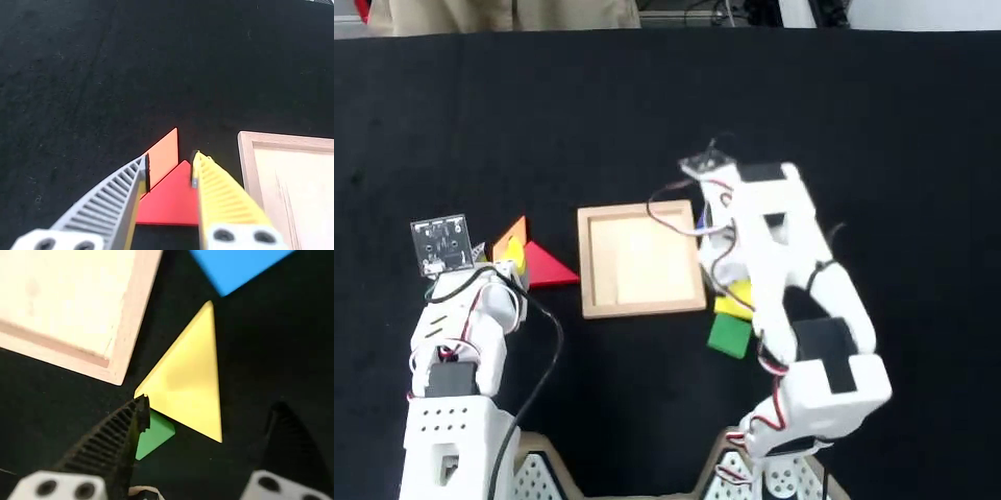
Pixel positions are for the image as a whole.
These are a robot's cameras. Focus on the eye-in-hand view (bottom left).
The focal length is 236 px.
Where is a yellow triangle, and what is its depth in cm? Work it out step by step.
Position in the image: (191, 385)
Edge pixels: (147, 375), (218, 371)
Apparent span = √((218 − 147)² + (375 − 371)²) = 71 px
Actual span ≈ 4.2 cm
Depth = focal length × actual span / apparent span = 236 × 4.2 / 71 = 14.0 cm
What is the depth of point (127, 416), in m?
0.111
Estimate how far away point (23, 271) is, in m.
0.112
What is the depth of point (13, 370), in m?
0.149
